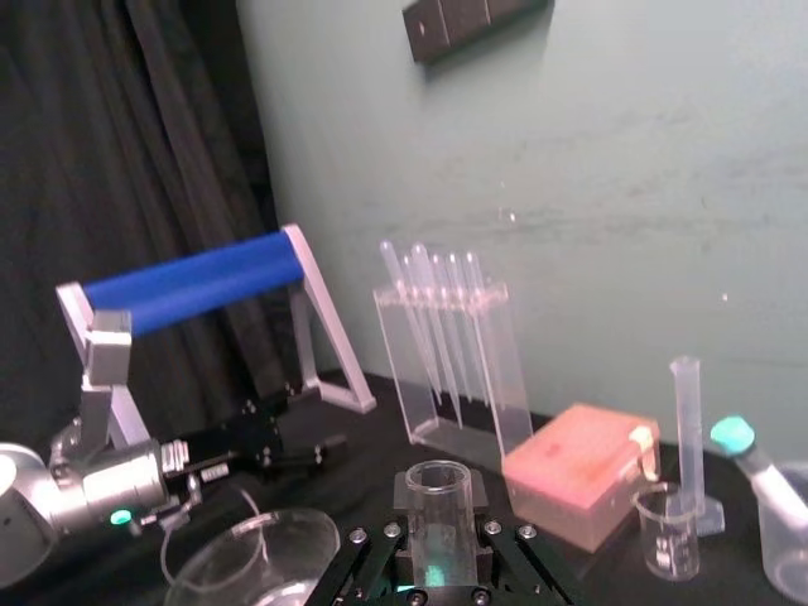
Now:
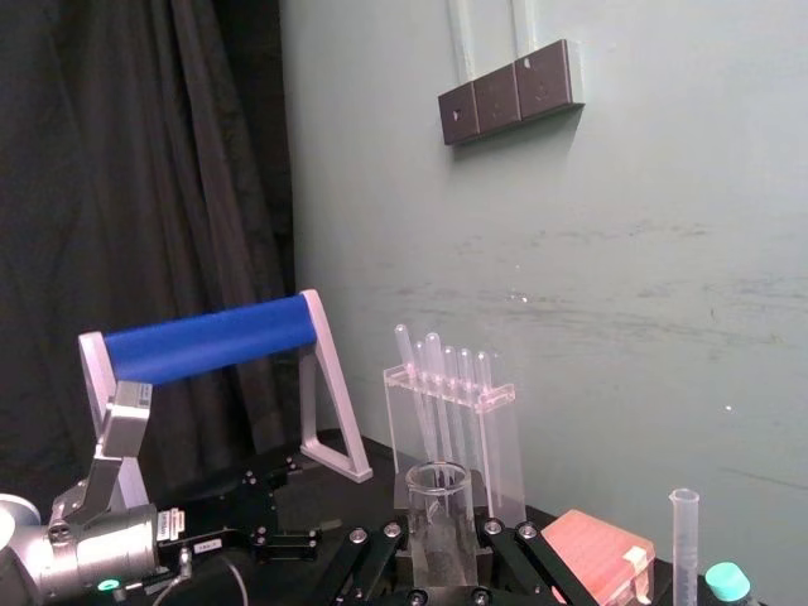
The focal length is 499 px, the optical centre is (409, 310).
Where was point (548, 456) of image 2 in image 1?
[549, 372]
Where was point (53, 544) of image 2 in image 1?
[58, 483]
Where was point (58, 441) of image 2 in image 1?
[63, 413]
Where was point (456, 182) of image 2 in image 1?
[430, 102]
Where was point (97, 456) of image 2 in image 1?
[85, 387]
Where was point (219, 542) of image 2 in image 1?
[225, 467]
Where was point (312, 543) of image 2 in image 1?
[318, 459]
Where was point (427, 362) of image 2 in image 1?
[416, 276]
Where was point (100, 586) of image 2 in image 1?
[112, 519]
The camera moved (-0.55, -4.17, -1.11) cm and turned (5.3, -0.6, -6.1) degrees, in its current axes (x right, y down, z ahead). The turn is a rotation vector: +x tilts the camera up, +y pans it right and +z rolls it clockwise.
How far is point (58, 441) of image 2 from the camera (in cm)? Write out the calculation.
Match in image 1: (63, 413)
Lens distortion: small
Without the rotation = (63, 413) rotated by (-5.3, 0.6, 6.1) degrees = (52, 423)
Parallax in y = 423 - 441 = -18 px
Pixels from centre = 423 - 310 = 113 px
Depth = (focal length * move down - pixels from centre * move ahead) / parallax = (499 * (-4.17) - 113 * (-1.11)) / (-18) = (-2080.83 - (-125.43)) / (-18) = -1955.4 / (-18) = 108.6 cm
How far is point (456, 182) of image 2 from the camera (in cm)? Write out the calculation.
Match in image 1: (430, 102)
Lens distortion: small
Without the rotation = (430, 102) rotated by (-5.3, 0.6, 6.1) degrees = (453, 158)
Parallax in y = 158 - 182 = -24 px
Pixels from centre = 158 - 310 = -152 px
Depth = (focal length * move down - pixels from centre * move ahead) / parallax = (499 * (-4.17) - (-152) * (-1.11)) / (-24) = (-2080.83 - 168.72) / (-24) = -2249.55 / (-24) = 93.7 cm
